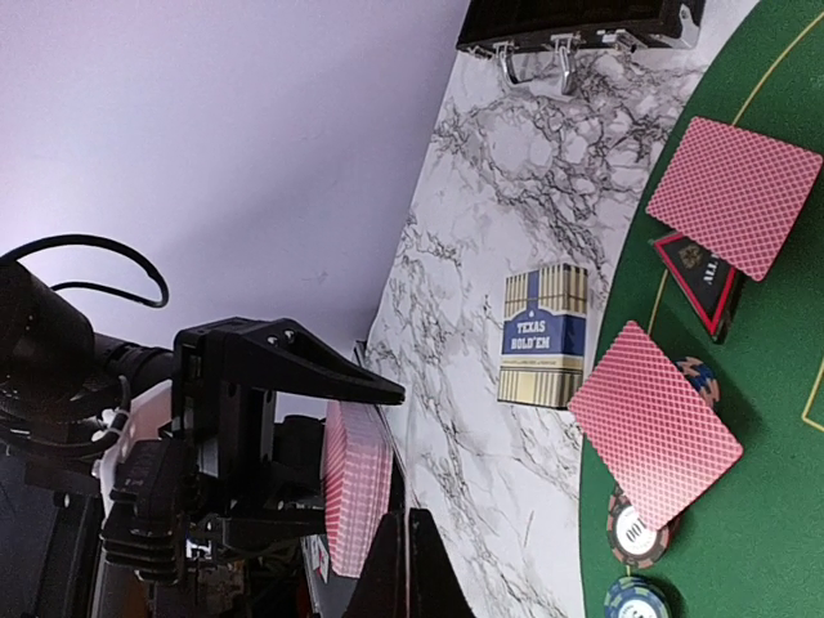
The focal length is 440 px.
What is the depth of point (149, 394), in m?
0.166
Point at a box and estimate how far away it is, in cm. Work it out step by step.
Location: (547, 336)
Opposite edges: (538, 406), (549, 266)
Span in pixels = √((549 − 538)² + (406 − 266)²) = 140 px
Physical span ≈ 8.9 cm
Depth = focal length × physical span ÷ span in pixels = 440 × 8.9 ÷ 140 = 28.0 cm
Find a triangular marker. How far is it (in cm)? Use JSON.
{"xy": [702, 277], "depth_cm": 17.5}
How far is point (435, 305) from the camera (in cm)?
46.6
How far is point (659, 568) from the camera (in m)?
0.171
